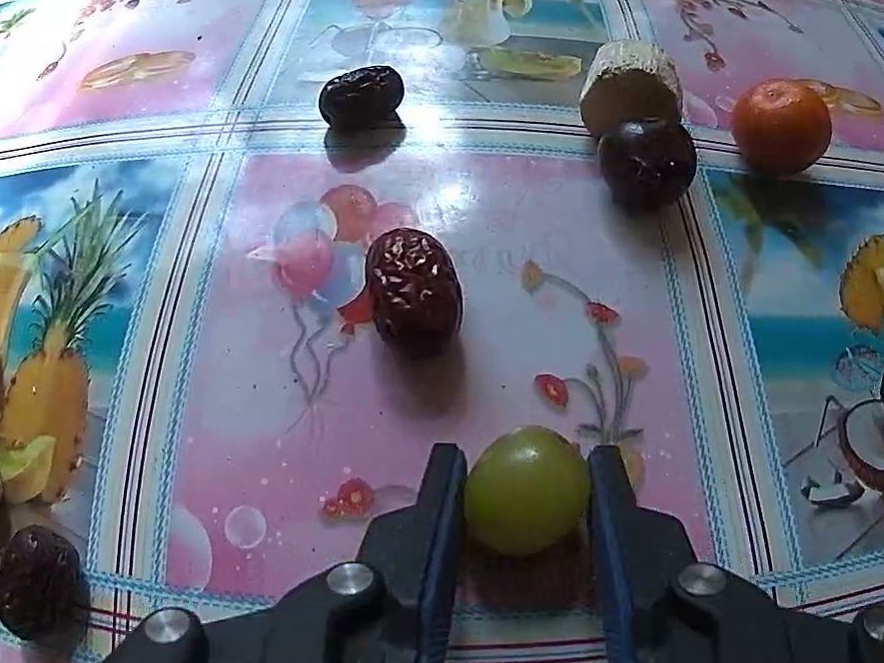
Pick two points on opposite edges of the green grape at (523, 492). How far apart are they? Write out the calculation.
Physical span ≈ 2.3 cm
Edges: (491, 444), (556, 542)
Apparent span = √((556 − 491)² + (542 − 444)²) = 118 px
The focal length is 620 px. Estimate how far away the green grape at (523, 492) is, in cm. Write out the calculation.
Depth = focal length × physical span ÷ apparent span = 620 × 2.3 ÷ 118 = 12.1 cm
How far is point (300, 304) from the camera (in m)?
0.15
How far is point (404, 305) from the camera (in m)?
0.13
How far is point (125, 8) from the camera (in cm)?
22.3
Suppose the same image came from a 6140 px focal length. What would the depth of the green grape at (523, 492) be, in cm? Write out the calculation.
Depth = focal length × physical span ÷ apparent span = 6140 × 2.3 ÷ 118 = 119.7 cm
